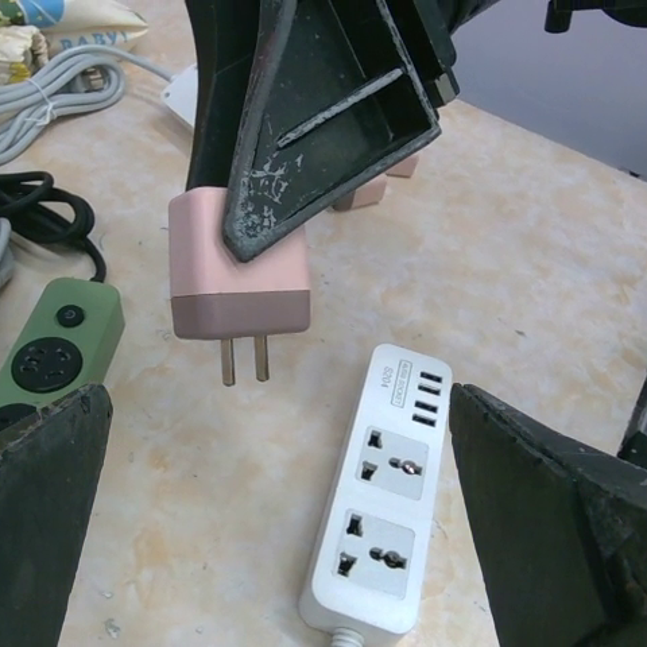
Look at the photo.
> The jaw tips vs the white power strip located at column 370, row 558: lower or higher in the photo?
In the photo, the jaw tips appear higher than the white power strip located at column 370, row 558.
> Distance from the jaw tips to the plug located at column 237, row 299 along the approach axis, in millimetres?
Around 36 mm forward.
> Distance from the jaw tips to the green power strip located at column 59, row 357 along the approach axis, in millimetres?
Around 107 mm forward.
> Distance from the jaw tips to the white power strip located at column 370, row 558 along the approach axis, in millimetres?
Around 7 mm forward.
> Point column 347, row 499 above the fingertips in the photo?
No.
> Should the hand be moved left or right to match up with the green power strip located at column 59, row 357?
That's left.
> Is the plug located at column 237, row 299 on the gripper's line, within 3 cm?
yes
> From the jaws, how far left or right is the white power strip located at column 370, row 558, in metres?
0.042 m to the right, approximately.
